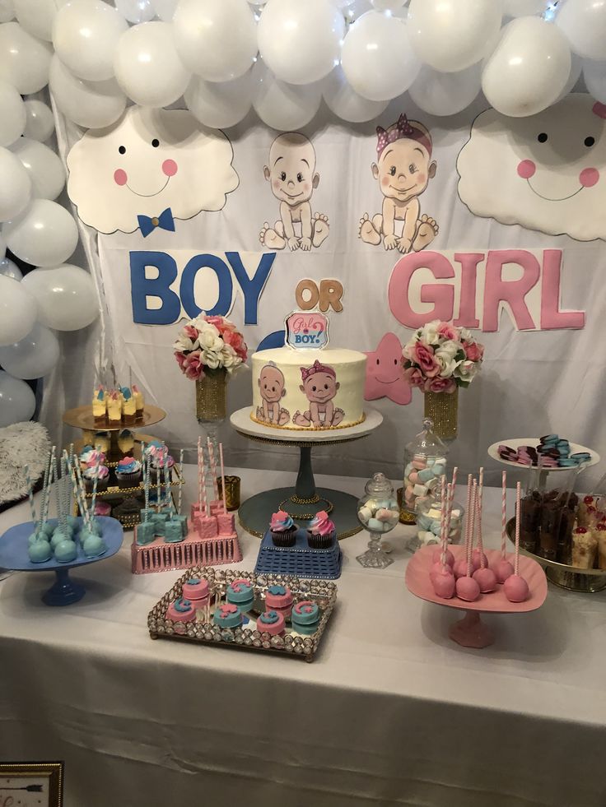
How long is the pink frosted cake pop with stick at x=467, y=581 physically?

0.21m

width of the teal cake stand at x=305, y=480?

0.39m

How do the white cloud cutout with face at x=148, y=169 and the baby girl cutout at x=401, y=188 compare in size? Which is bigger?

the white cloud cutout with face

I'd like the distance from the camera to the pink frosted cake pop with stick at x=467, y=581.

1.68m

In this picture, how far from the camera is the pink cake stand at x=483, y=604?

1.66m

